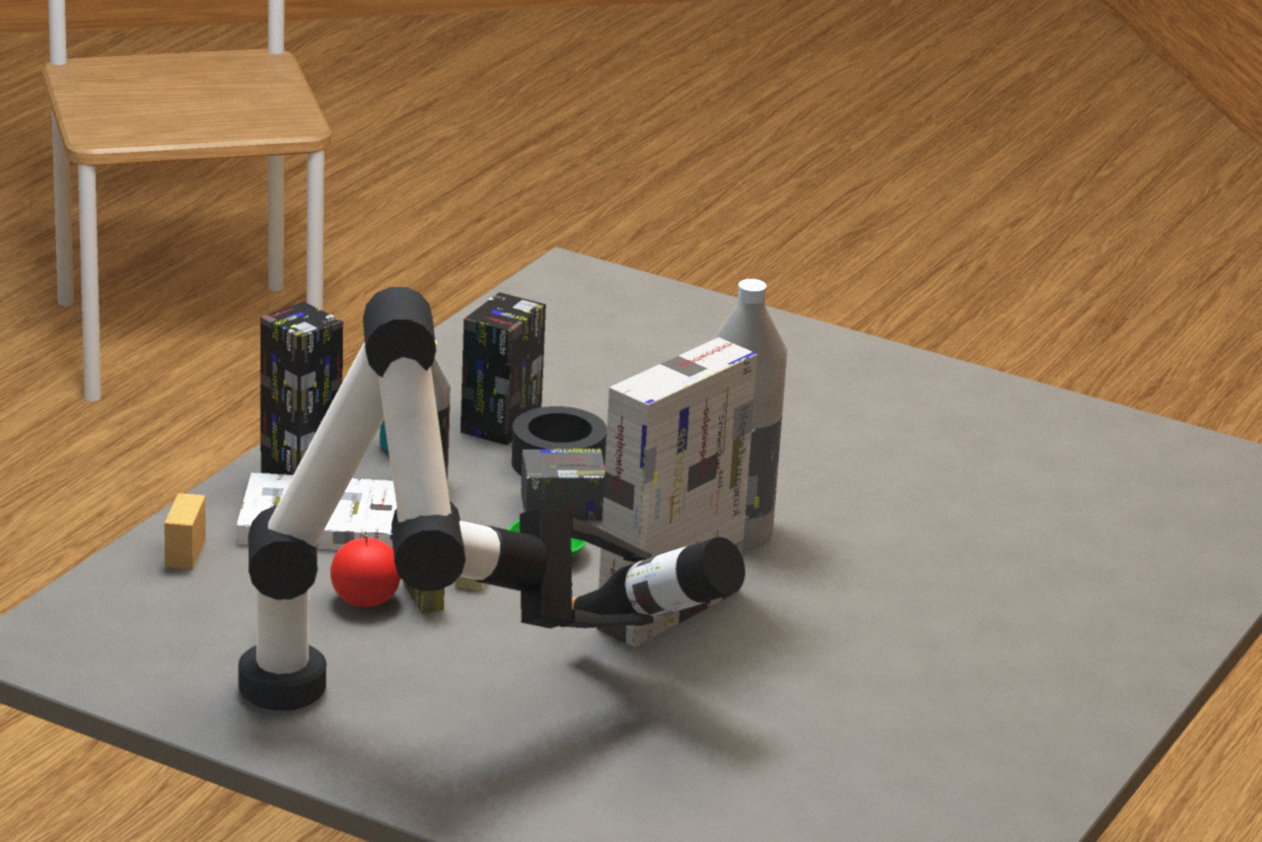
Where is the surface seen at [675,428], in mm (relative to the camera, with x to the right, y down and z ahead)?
(47, 8, 3485)

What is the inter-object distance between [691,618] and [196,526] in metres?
0.555

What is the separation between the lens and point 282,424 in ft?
12.518

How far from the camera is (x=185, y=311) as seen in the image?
19.551ft

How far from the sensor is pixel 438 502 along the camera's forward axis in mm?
3246

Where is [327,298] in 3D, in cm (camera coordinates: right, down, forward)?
(-55.0, -22.3, 603.6)

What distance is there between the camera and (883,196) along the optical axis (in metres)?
6.578

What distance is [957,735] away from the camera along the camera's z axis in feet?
11.308

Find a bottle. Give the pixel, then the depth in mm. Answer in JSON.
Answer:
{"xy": [669, 581], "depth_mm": 3385}

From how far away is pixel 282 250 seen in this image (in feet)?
19.758

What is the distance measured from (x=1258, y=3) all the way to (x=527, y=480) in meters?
3.512

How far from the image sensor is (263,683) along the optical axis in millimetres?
3408

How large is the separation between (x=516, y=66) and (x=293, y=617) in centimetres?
383.3

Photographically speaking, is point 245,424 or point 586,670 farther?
point 245,424

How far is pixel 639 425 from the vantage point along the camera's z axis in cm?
345.2

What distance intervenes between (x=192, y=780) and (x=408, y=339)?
1547 mm

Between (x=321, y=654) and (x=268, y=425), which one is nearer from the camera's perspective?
(x=321, y=654)

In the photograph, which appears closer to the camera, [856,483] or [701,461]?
[701,461]
